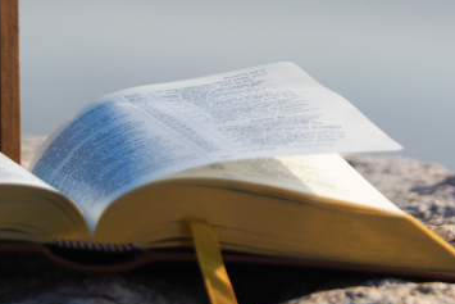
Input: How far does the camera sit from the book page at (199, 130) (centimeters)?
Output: 42.1 cm
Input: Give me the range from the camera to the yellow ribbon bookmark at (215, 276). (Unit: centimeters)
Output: 38.1 cm
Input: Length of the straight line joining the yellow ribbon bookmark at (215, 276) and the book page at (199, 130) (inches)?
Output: 2.3 in
